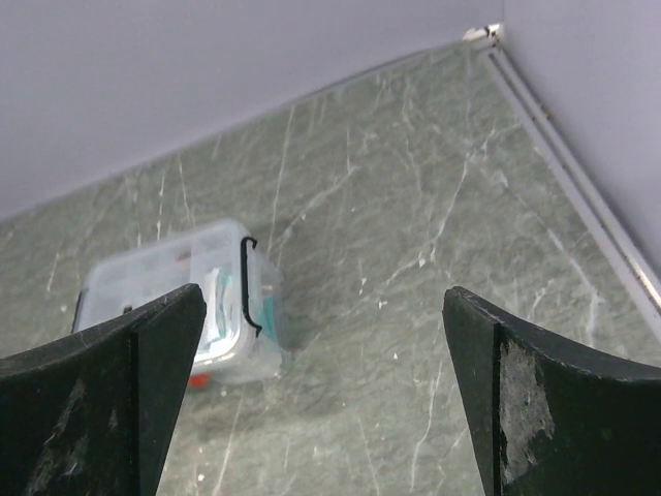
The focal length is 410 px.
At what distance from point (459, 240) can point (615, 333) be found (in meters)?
0.192

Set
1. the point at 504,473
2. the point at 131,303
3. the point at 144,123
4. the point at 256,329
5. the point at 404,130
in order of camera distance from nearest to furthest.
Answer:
the point at 504,473, the point at 256,329, the point at 131,303, the point at 404,130, the point at 144,123

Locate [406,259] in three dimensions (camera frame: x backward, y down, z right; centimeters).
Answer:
(-52.3, 1.9, 8.8)

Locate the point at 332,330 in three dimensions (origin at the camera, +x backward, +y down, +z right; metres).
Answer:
(-0.508, 0.106, -0.008)

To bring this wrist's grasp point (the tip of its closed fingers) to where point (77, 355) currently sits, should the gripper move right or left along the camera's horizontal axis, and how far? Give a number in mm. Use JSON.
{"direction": "left", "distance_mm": 50}

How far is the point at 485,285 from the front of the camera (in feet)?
1.560

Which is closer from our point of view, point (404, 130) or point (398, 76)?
point (404, 130)

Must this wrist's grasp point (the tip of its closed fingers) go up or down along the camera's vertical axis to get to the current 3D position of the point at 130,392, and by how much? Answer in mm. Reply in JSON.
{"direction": "down", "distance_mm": 19}

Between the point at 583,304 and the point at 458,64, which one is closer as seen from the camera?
the point at 583,304

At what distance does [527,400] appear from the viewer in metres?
0.083

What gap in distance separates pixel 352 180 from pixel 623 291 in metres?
0.369

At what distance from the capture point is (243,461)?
1.515ft

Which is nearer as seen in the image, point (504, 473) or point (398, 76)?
point (504, 473)

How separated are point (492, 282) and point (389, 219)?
0.524ft

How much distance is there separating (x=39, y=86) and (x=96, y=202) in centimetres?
21.9

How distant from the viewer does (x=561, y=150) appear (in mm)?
537

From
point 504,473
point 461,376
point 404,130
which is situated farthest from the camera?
point 404,130

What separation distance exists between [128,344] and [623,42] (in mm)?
508

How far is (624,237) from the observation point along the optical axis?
0.463 meters

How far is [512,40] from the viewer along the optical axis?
665 millimetres

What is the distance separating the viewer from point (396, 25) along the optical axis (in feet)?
2.210

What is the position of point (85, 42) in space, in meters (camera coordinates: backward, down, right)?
(-0.613, -0.309, -0.387)

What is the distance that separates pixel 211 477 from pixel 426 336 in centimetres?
29.7

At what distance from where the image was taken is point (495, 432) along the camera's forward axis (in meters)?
0.100

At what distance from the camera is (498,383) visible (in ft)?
0.323

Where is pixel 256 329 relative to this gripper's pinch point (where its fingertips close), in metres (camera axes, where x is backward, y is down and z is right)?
(-0.262, 0.068, -0.080)

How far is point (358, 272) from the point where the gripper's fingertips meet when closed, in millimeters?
388
